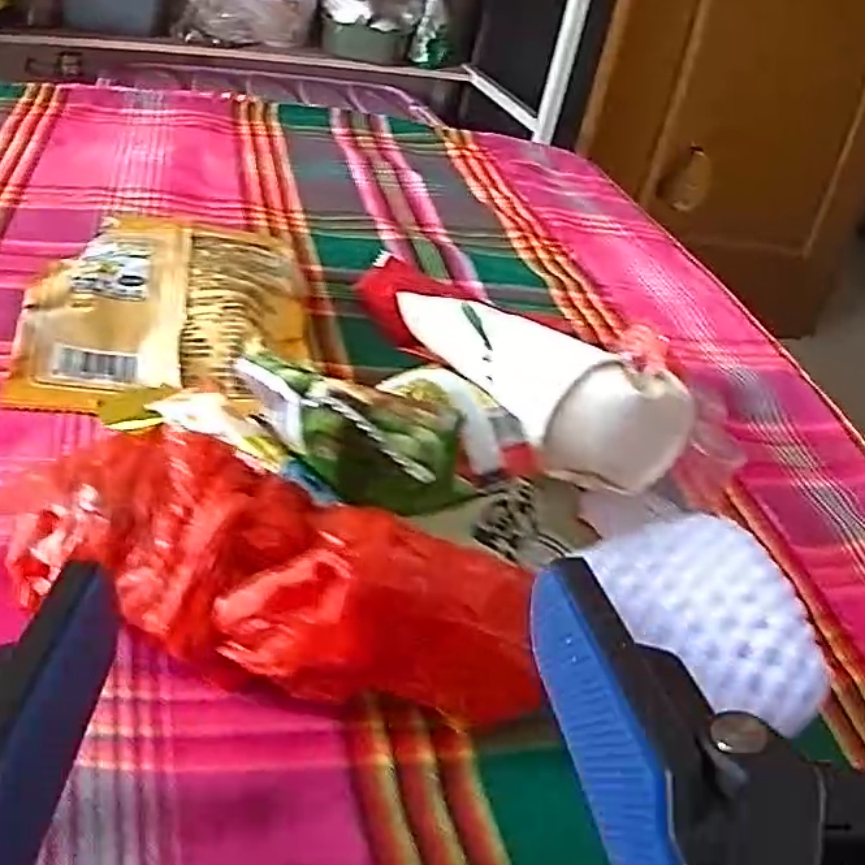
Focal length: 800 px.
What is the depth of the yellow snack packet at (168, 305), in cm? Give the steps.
Actual size ≈ 10.4 cm
Edge pixels: (18, 325), (299, 289)
Size in pixels = sqrt((299 - 18)^2 + (325 - 289)^2) = 283 px
Distance = focal length * actual size / size in pixels = 800 * 10.4 / 283 = 29.4 cm
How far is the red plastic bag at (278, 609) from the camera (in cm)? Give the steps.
Actual size ≈ 3.7 cm
Edge pixels: (256, 676), (314, 503)
Size in pixels = sqrt((314 - 256)^2 + (676 - 503)^2) = 182 px
Distance = focal length * actual size / size in pixels = 800 * 3.7 / 182 = 16.3 cm
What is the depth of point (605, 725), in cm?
8.3
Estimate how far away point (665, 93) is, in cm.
115.4
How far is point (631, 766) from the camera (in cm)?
7.4
